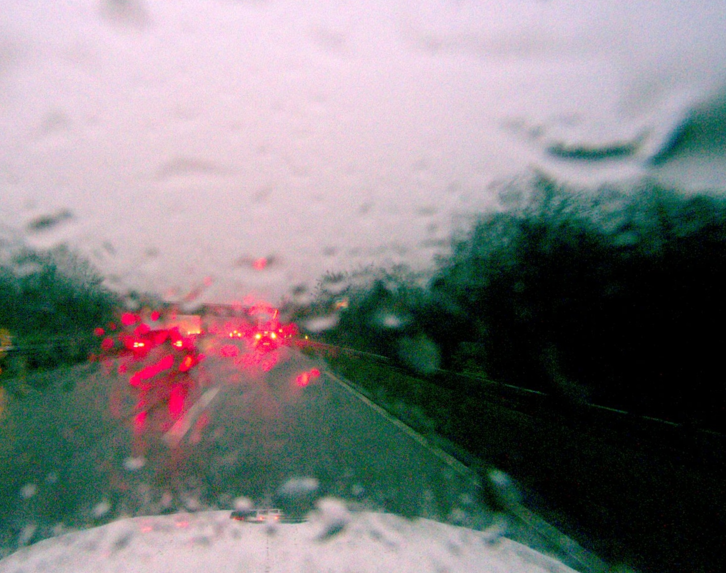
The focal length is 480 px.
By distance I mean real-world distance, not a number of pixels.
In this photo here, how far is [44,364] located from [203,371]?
10.8 metres

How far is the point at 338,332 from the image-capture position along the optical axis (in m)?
22.1

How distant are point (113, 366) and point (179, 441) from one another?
8.65m

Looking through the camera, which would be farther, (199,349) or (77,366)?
(77,366)

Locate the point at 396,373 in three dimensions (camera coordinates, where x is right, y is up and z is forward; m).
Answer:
(0.98, -2.74, 15.60)

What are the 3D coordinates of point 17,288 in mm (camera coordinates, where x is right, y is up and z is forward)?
(-15501, 7, 19100)

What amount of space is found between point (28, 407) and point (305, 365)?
41.8 feet

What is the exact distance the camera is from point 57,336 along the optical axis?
19941mm

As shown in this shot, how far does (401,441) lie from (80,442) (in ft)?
14.4

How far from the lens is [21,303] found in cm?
1918

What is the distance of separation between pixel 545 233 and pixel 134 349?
54.4 feet

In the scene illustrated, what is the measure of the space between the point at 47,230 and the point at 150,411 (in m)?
11.8

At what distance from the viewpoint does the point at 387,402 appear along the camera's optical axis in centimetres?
979

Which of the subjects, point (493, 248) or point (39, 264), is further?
point (493, 248)

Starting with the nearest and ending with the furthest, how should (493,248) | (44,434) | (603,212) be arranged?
(603,212) < (44,434) < (493,248)

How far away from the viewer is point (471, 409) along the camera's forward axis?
8374mm

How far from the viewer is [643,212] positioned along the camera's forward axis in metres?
15.0

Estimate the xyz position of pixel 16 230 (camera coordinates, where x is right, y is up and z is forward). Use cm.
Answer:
(-1540, 259, 1910)

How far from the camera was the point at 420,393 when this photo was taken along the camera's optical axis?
431 inches

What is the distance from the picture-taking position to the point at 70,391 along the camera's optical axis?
64.9 feet

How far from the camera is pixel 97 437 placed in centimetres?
613

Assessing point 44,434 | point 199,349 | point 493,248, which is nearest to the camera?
point 199,349

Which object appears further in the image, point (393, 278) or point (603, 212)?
point (393, 278)
